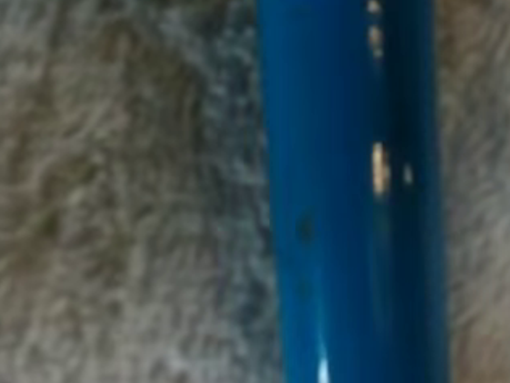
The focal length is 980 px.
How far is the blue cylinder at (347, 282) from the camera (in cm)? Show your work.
Actual size: about 1.4 cm
Edges: (277, 286), (445, 278)
Apparent size = sqrt((445 - 277)^2 + (286 - 278)^2) = 168 px
Distance = focal length * actual size / apparent size = 980 * 1.4 / 168 = 8.2 cm
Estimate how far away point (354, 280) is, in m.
0.08
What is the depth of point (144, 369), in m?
0.10
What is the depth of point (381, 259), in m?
0.08
